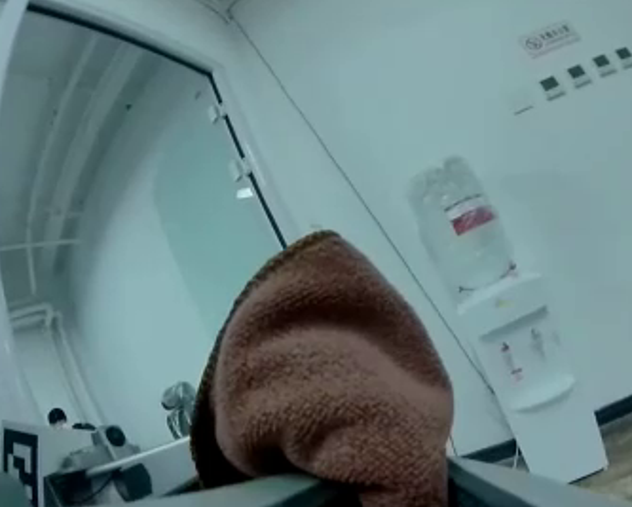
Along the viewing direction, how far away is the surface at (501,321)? 28.1 in
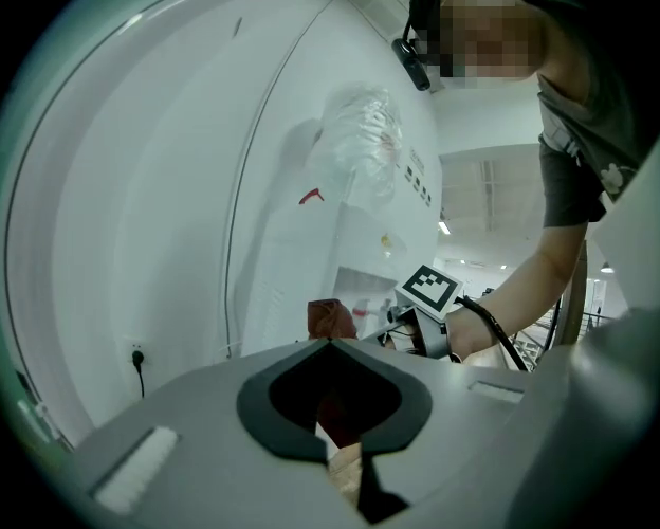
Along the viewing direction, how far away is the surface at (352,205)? 9.1 in
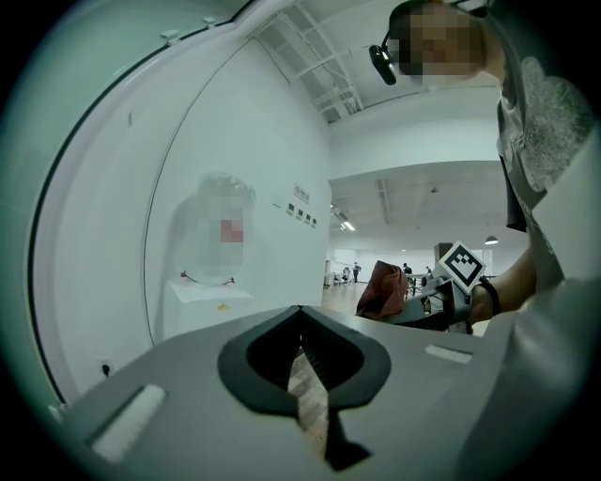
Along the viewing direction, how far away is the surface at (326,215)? 67.2 in
